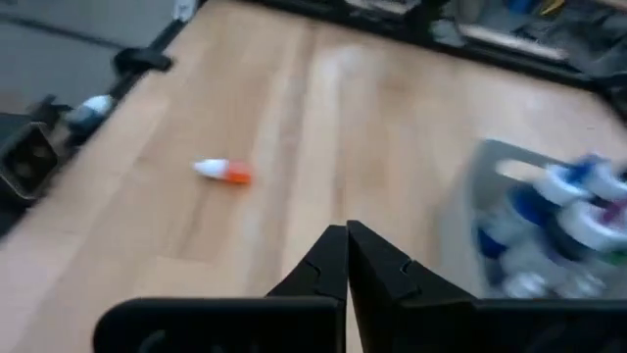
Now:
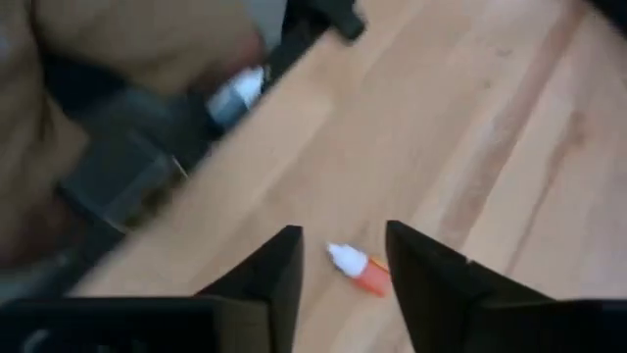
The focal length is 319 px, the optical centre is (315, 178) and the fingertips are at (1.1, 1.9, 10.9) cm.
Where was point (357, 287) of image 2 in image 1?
[229, 185]
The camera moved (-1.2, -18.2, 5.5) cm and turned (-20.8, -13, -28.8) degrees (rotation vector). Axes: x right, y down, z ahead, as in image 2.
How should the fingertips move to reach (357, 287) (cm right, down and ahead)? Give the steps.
Same point in image 1: (229, 185)
Lens distortion: small
Without the rotation = (229, 185) rotated by (20.8, 13, 28.8) degrees = (335, 44)
Disparity in y = 44 − 287 = -243 px
Pixels from centre = 44 − 178 = -134 px
Depth = (focal length × move down − pixels from centre × move ahead) / disparity = (319 × (-18.2) − (-134) × 5.5) / (-243) = (-5805.8 − (-737)) / (-243) = -5068.8 / (-243) = 20.9 cm
Right of the camera = (x − centre x) × depth / focal length = (357 − 315) × 20.9 / 319 = 2.8 cm
Down from the camera = (y − centre y) × depth / focal length = (287 − 178) × 20.9 / 319 = 7.1 cm
From the fingertips = (right, down, depth) − fingertips = (2.8, 7.1, 20.9) − (1.1, 1.9, 10.9) = (1.7, 5.2, 10.0) cm
Between the fingers? no
